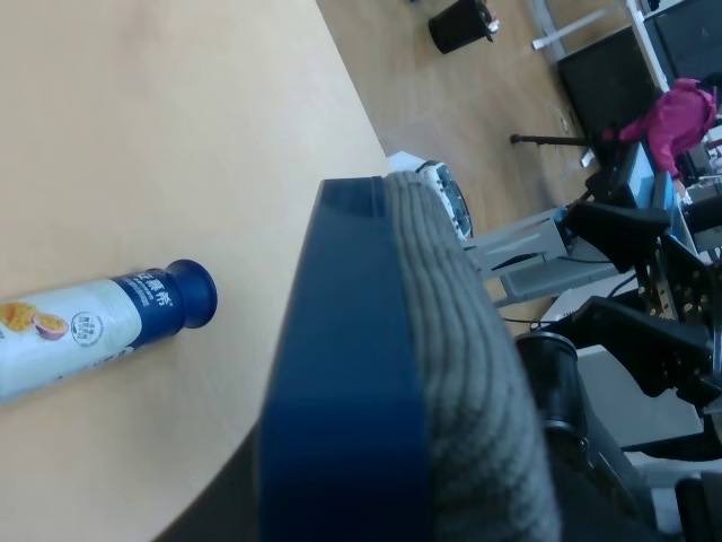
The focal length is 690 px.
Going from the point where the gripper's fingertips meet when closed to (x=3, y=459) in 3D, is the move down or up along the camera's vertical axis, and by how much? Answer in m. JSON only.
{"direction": "down", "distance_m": 0.071}

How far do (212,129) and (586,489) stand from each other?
55.7cm

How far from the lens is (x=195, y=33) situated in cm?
61.7

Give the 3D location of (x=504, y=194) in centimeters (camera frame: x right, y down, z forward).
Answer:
(72.5, -39.9, 356.5)

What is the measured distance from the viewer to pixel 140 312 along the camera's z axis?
1.352 feet

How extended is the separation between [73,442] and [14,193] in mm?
153

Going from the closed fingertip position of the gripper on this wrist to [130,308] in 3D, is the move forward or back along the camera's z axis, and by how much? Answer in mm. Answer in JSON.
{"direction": "forward", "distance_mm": 286}

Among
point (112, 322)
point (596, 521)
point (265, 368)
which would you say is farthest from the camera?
point (265, 368)

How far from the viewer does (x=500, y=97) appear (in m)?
4.005

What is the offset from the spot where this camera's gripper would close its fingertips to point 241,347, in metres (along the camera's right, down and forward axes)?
(-0.101, 0.032, 0.424)

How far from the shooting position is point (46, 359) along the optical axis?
35.7 centimetres

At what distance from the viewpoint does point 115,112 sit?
50.9 cm

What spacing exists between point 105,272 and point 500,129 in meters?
3.601

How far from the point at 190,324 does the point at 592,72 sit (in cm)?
491.0

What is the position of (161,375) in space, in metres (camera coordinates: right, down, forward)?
(-0.138, 0.070, 0.470)

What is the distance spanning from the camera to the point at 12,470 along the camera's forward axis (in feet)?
1.208

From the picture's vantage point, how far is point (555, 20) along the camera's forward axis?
16.119 ft

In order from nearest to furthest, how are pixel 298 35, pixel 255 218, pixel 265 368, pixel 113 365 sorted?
1. pixel 113 365
2. pixel 265 368
3. pixel 255 218
4. pixel 298 35

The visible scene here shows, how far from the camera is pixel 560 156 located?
4.839m

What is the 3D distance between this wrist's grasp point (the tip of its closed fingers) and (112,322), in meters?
0.310

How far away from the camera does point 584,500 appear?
3.20 inches

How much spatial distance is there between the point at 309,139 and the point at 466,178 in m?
2.522

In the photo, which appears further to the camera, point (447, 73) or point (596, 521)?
point (447, 73)

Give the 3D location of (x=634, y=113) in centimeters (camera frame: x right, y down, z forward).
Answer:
(186.1, -109.3, 478.9)

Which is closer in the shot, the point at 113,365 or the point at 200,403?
the point at 113,365

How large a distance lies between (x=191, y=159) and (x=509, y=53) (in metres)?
4.265

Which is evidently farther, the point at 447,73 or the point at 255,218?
the point at 447,73
